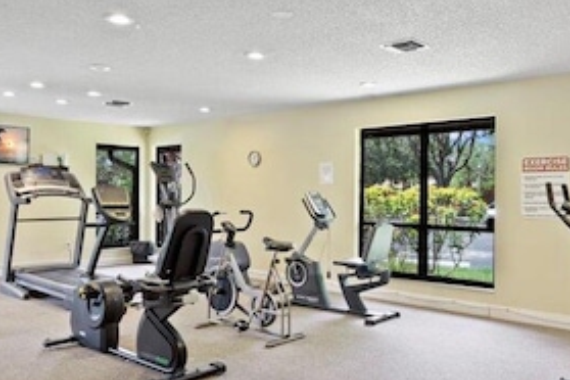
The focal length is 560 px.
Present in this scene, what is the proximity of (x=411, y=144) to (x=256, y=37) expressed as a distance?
3137mm

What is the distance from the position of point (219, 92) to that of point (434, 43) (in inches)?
118

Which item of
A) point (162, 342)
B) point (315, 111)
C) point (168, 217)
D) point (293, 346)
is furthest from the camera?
point (315, 111)

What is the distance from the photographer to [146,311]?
4.15 m

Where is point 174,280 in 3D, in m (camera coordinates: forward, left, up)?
(4.05, 0.79, -0.65)

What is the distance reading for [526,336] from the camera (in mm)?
5136

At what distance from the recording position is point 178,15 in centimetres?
378

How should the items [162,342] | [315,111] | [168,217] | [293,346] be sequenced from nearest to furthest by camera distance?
[162,342] < [293,346] < [168,217] < [315,111]

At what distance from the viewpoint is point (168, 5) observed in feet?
11.7

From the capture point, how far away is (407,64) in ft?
16.7

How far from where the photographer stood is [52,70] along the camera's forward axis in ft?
18.2

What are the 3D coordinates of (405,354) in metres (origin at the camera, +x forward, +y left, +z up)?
(4.60, -1.00, -1.35)

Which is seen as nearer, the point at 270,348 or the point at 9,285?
the point at 270,348

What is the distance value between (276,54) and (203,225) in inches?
65.7

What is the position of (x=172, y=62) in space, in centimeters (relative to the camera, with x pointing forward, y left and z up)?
(513, 102, 116)

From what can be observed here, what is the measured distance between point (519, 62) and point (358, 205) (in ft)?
9.34

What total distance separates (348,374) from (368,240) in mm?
2779

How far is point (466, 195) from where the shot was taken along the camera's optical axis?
6331 mm

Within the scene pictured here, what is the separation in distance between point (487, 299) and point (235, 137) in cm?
457

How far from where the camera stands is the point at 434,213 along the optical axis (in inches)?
260

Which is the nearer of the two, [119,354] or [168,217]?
[119,354]

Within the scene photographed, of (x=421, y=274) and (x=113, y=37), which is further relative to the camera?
(x=421, y=274)

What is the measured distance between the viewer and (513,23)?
3.86 meters
